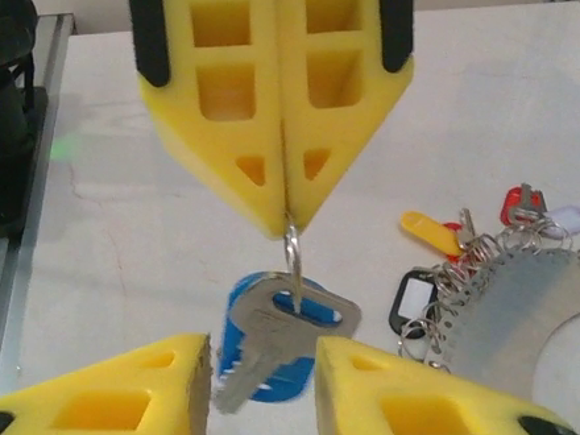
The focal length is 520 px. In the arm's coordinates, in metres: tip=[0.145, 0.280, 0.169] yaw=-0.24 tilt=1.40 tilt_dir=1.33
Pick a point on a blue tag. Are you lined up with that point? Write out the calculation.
Blue tag: pixel (289, 380)
Where the gripper would land if lowered straight down: below the image
Error right in the image ≈ 0.007 m
Error up in the image ≈ 0.017 m
Image right, in the arm's axes = (cos(yaw), sin(yaw)) = (cos(-0.24), sin(-0.24)) = (0.971, -0.238)
Image up, in the arm's axes = (-sin(yaw), cos(yaw)) = (0.238, 0.971)
Move = error right · image right + error up · image up = 0.007 · (0.971, -0.238) + 0.017 · (0.238, 0.971) = (0.011, 0.015) m
Target = tip + move = (0.145, 0.280) + (0.011, 0.015) = (0.156, 0.295) m
Length of the move = √(0.011² + 0.015²) = 0.019 m
Lined up (within 0.02 m)? 0.019 < 0.02, so yes
